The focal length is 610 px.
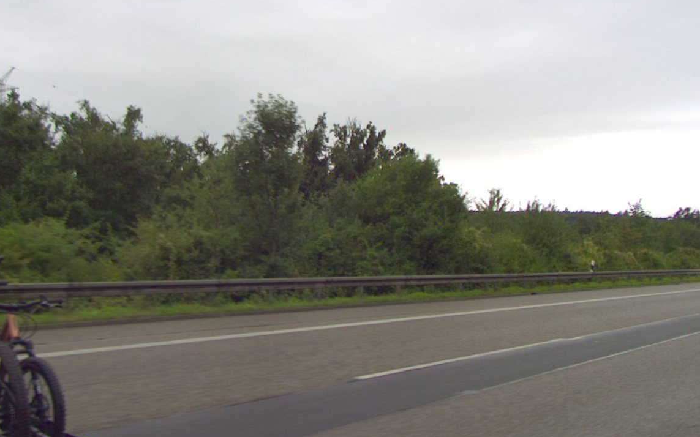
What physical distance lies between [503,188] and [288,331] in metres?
32.1

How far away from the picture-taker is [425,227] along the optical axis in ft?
86.7

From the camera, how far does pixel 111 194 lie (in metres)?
44.6

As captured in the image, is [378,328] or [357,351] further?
[378,328]

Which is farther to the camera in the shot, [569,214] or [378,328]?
[569,214]

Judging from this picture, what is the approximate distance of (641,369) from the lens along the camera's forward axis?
871cm

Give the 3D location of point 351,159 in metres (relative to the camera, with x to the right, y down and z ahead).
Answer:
(-0.06, -7.08, 78.04)

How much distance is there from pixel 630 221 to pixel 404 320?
42.3 meters

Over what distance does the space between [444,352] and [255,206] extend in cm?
1323

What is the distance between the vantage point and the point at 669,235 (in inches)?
2478

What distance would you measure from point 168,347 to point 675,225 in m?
63.2

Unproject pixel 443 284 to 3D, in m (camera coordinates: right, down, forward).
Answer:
(3.97, 2.80, 27.39)

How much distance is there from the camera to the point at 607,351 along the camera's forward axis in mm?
10417

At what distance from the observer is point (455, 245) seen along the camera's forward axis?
2831 cm

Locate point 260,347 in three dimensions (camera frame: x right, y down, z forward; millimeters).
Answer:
(-1411, 1971, 9446)

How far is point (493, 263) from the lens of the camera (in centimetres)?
3229

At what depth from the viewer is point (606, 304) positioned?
67.8 ft

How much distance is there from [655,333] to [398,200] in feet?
48.6

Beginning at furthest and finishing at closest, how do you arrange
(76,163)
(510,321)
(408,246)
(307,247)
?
1. (76,163)
2. (408,246)
3. (307,247)
4. (510,321)

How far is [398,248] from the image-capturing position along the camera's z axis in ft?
87.0

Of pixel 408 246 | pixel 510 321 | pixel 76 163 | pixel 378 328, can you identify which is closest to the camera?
pixel 378 328

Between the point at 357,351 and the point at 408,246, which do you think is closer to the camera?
the point at 357,351

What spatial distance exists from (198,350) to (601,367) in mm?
5722
